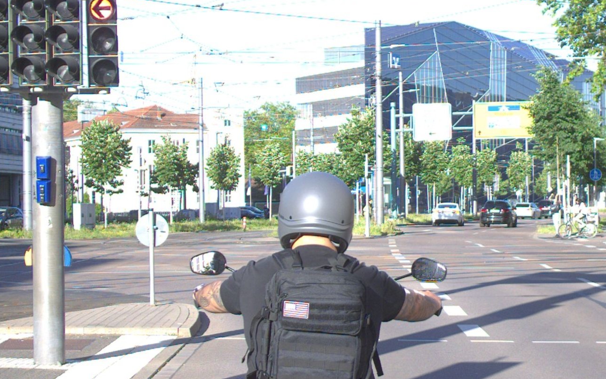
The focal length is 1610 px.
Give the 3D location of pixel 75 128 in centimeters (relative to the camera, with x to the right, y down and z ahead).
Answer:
(-199, -53, 1418)

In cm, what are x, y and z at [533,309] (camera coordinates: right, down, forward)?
(310, 159, 2148)

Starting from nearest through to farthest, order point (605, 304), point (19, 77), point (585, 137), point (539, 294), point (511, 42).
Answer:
point (19, 77), point (605, 304), point (539, 294), point (511, 42), point (585, 137)

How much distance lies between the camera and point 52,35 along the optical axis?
1380 cm

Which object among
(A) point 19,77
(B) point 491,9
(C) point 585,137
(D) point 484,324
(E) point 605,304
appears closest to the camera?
(A) point 19,77

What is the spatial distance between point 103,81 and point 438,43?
30.1 metres

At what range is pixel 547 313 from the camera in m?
20.8

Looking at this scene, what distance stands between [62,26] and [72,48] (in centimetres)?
26

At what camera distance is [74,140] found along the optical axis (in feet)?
46.5

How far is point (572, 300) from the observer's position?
23445mm

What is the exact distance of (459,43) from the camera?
43.3 metres

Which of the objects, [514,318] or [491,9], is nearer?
[514,318]

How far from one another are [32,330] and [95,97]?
4018 millimetres

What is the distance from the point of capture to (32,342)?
16.6 m

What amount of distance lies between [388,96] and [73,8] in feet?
199

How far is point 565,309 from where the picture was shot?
21.5 m

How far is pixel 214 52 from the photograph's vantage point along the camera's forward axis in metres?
44.4

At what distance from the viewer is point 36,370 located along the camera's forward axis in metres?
13.7

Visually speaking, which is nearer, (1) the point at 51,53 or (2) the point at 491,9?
(1) the point at 51,53

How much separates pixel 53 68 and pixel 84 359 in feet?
9.01

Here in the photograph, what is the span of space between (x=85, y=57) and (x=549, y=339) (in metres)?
6.46

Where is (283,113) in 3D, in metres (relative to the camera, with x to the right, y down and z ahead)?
(-0.87, -3.53, 74.93)
